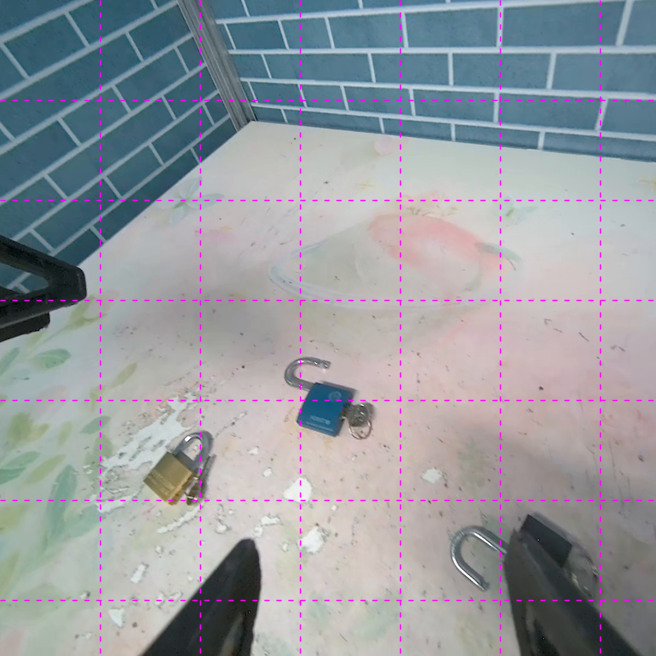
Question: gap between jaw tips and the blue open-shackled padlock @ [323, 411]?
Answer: ~20.7 centimeters.

